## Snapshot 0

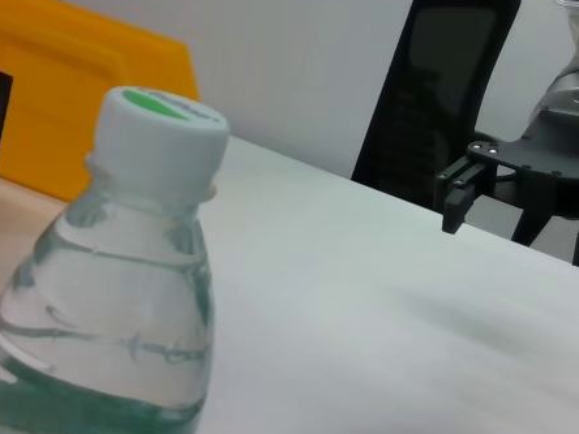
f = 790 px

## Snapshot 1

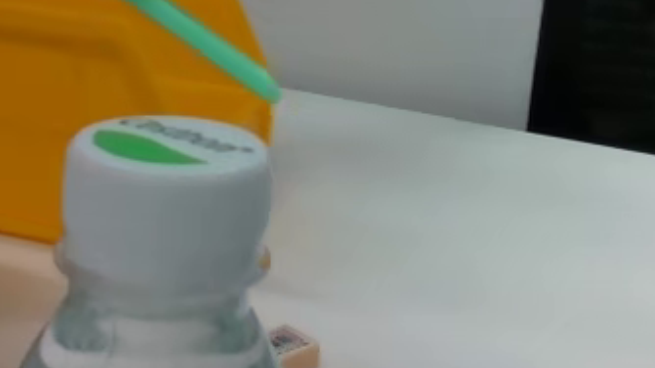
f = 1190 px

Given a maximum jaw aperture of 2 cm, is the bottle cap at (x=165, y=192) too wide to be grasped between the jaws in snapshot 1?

Yes.

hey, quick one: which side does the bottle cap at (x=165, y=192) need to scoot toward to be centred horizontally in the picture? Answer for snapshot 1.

Right.

